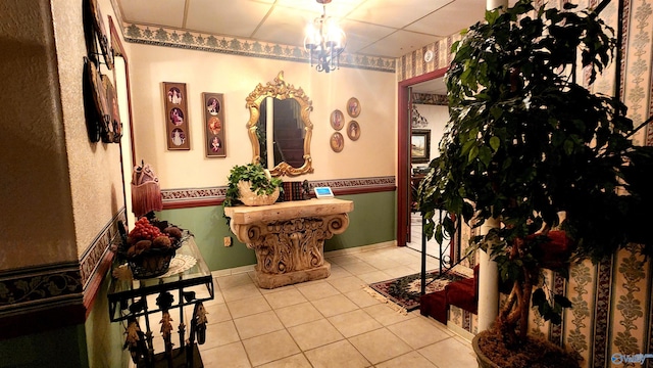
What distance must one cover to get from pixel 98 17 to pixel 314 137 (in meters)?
2.73

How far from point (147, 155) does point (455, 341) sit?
3.36 metres

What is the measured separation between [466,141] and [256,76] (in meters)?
3.08

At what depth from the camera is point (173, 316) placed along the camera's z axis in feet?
9.05

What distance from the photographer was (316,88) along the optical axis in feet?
13.4

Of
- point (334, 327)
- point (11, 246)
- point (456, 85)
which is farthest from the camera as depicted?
point (334, 327)

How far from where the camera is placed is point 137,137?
3244 millimetres

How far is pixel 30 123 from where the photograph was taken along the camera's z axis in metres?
0.97

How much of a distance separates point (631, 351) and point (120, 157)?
10.8ft

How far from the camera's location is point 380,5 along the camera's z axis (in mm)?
2859

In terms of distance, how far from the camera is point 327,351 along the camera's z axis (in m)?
2.23

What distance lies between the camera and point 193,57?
3.40m

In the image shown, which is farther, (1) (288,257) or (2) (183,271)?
(1) (288,257)

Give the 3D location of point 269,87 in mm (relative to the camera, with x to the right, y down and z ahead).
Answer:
(-686, -1169, 3762)

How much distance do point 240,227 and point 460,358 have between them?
2.15m

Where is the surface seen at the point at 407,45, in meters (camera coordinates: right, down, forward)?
(1.03, -1.76, 3.94)

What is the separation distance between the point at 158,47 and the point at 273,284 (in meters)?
2.77

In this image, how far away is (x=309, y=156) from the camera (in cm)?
407

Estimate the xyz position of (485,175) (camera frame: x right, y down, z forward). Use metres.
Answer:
(0.70, -0.04, 1.36)

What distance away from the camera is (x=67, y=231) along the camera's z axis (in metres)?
1.04

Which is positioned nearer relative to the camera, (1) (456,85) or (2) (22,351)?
(2) (22,351)

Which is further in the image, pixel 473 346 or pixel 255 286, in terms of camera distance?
pixel 255 286

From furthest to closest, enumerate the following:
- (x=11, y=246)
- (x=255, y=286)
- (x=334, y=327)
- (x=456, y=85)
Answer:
(x=255, y=286), (x=334, y=327), (x=456, y=85), (x=11, y=246)
